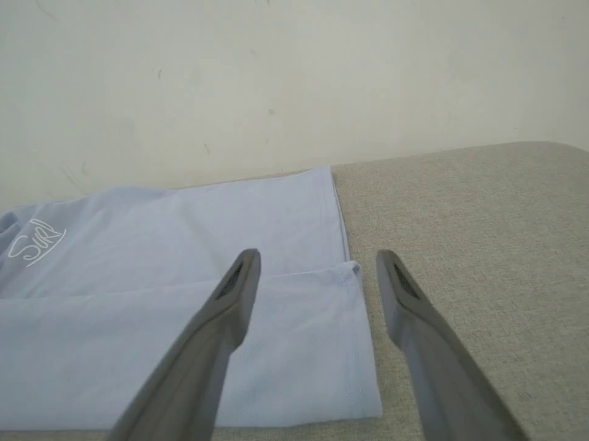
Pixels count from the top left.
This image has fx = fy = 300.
**Question:** Is the point at (551, 57) more than 1 m from where the picture was taken?
(A) No (B) Yes
**Answer:** A

**Question:** Estimate depth: the point at (340, 377).
(A) 0.177 m (B) 0.108 m (C) 0.289 m
**Answer:** A

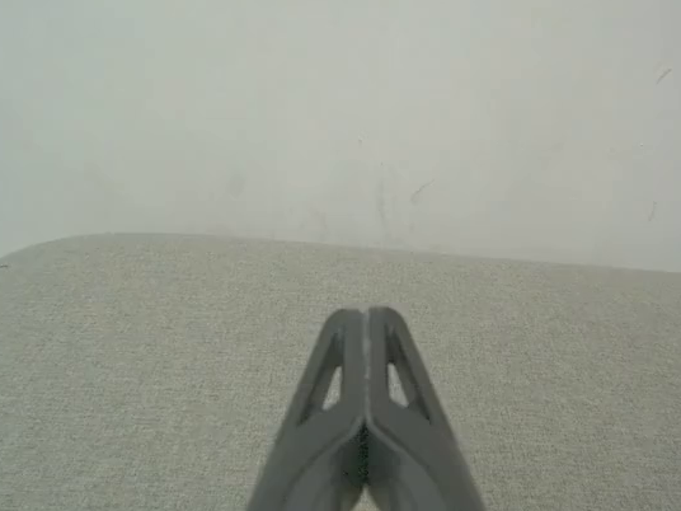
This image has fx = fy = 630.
**Question:** Is the point at (126, 98) more than 1 m from where the picture was taken?
(A) No (B) Yes
**Answer:** A

**Question:** Estimate depth: the point at (552, 329).
(A) 0.367 m (B) 0.525 m (C) 0.753 m (D) 0.256 m
**Answer:** A

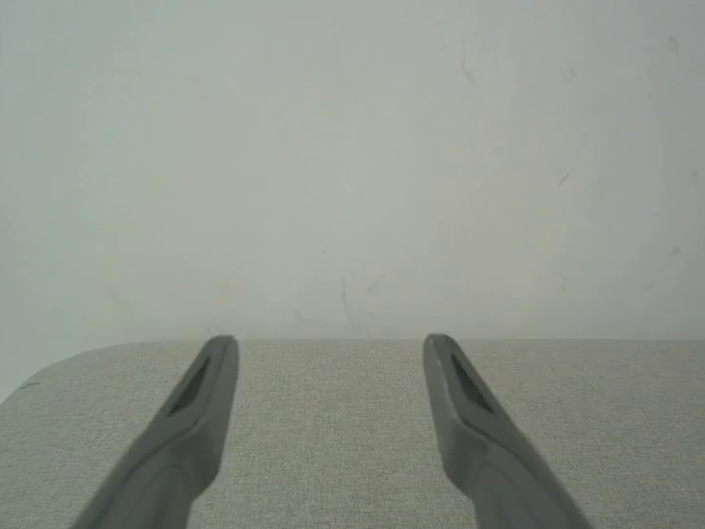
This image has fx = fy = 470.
**Question:** Is the point at (53, 140) more than 0.2 m from where the picture was taken?
(A) No (B) Yes
**Answer:** B

**Question:** Estimate depth: the point at (587, 406).
(A) 0.654 m (B) 0.331 m
**Answer:** B

